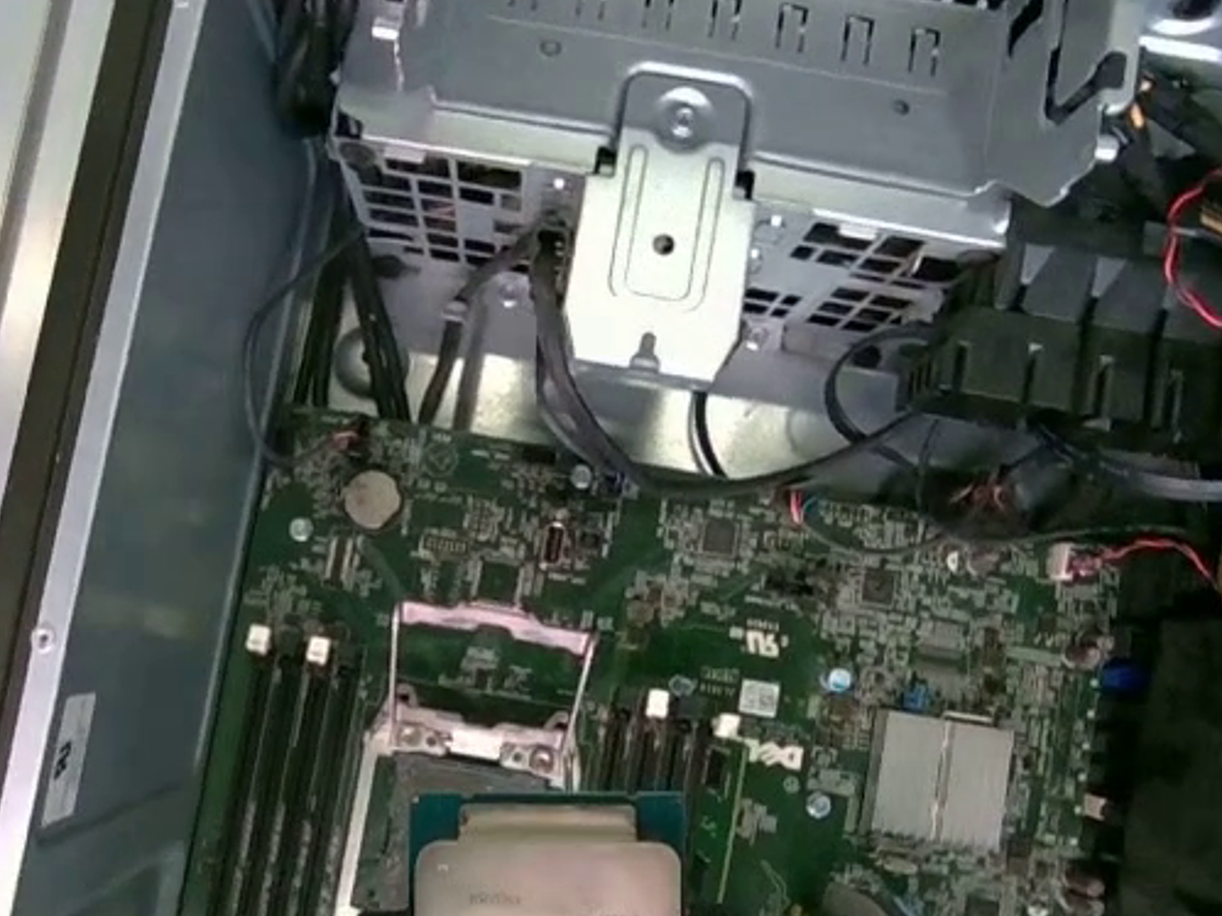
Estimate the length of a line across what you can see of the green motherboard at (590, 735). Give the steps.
Real size ≈ 30.3 cm
Edge pixels: (218, 724), (1087, 751)
Size in pixels = √((1087 - 218)² + (751 - 724)²) = 869 px
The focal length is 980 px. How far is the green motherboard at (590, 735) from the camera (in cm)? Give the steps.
Distance = focal length · real size / size in pixels = 980 · 30.3 / 869 = 34.2 cm
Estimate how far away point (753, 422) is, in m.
0.360
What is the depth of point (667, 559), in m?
0.343
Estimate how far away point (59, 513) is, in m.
0.194
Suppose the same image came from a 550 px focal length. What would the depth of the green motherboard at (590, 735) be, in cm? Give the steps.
Distance = focal length · real size / size in pixels = 550 · 30.3 / 869 = 19.2 cm
